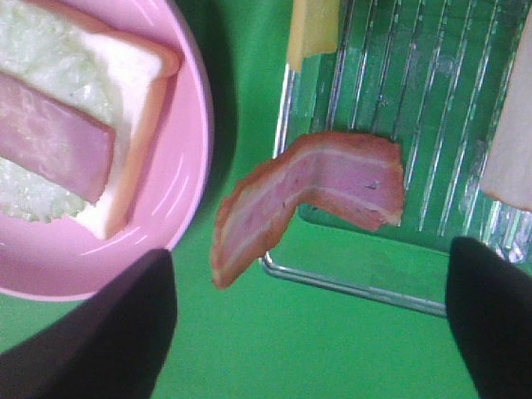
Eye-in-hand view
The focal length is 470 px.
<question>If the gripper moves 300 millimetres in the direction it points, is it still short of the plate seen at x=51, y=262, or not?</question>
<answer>no</answer>
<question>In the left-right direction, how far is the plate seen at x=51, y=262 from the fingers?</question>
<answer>left 142 millimetres</answer>
